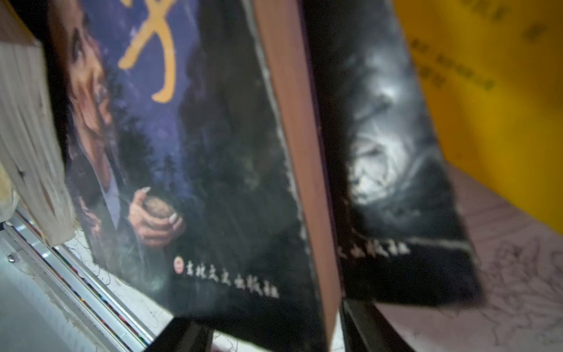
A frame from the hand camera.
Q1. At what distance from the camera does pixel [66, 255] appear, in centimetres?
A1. ~18.7 centimetres

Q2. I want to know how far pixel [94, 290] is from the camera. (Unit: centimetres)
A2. ~18.5 centimetres

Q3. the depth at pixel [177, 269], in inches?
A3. ~2.8 inches

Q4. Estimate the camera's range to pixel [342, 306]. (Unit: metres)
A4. ~0.077 metres

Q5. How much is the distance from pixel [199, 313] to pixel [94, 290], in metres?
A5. ~0.192 metres

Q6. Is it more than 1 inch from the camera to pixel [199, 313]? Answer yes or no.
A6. Yes

